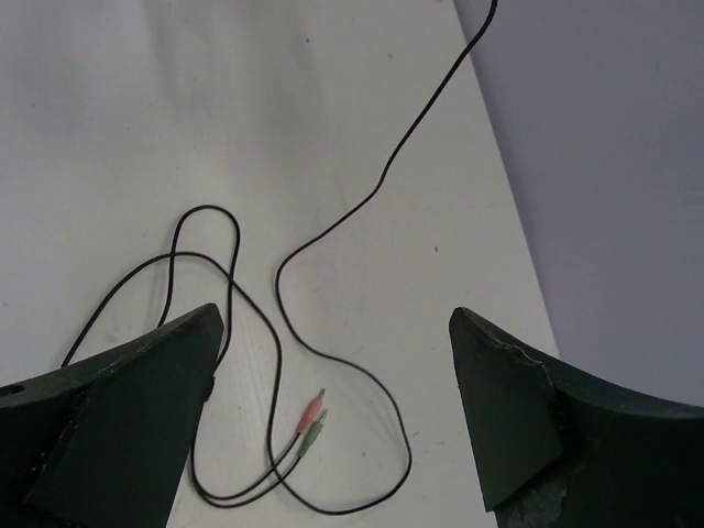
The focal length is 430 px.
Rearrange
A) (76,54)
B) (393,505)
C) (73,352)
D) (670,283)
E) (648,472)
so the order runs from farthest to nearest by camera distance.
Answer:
1. (670,283)
2. (393,505)
3. (76,54)
4. (73,352)
5. (648,472)

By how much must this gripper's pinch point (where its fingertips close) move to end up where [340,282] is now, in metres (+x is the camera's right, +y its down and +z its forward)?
(-0.006, -0.004, 0.304)

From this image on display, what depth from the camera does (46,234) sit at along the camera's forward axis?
1.018 ft

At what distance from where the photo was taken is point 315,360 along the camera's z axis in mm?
411

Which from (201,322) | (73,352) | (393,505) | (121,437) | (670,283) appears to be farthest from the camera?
(670,283)

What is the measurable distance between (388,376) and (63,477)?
40.5 centimetres

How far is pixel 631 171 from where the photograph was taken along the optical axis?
574 mm

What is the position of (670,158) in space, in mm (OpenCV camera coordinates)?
(403, -141, 539)

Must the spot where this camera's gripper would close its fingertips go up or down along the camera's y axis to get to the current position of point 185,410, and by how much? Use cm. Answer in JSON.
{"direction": "down", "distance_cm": 2.2}

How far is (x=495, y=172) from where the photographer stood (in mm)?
689

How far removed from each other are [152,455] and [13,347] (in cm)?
25.5

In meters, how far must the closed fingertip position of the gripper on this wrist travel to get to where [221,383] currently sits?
0.24

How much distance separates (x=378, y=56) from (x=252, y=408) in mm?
489

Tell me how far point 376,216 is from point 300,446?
0.27m

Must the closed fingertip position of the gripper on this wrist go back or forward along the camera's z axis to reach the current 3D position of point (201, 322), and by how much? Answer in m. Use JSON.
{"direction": "back", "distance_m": 0.018}

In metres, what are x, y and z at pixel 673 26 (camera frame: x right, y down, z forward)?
(0.397, -0.301, 0.527)

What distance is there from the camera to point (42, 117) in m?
0.33

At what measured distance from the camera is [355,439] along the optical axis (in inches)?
16.31

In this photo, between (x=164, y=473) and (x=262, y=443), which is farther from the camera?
(x=262, y=443)

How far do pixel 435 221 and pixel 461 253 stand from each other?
59 millimetres

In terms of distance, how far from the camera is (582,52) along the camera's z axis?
609mm

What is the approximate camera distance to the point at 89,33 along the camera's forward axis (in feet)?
1.21

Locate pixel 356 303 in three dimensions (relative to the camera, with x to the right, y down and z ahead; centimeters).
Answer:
(0.5, 3.4, 45.9)

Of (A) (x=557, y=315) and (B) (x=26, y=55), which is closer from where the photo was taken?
(B) (x=26, y=55)

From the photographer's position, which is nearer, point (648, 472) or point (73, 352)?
point (648, 472)

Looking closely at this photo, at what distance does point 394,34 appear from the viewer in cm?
62.8

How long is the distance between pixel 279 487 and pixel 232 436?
0.201ft
